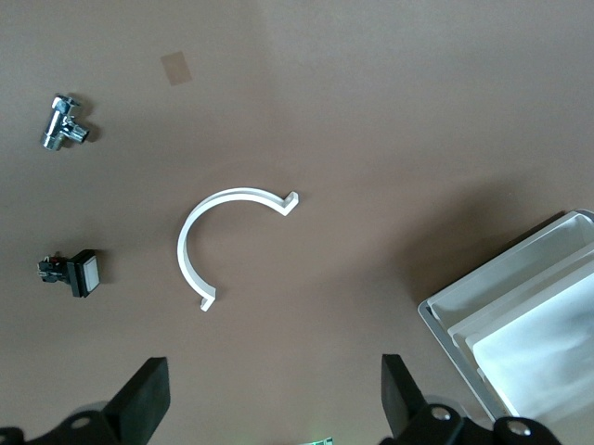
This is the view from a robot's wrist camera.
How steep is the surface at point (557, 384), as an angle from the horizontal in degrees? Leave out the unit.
87
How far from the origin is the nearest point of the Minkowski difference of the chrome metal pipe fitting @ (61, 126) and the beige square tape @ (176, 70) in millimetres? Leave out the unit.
94
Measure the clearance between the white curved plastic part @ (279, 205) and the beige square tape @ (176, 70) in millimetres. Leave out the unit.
125
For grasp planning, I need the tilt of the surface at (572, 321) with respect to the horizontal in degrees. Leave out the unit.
9
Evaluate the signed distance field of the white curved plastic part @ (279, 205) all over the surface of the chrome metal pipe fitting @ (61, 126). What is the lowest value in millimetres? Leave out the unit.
133
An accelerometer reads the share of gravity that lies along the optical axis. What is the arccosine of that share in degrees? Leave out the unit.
24
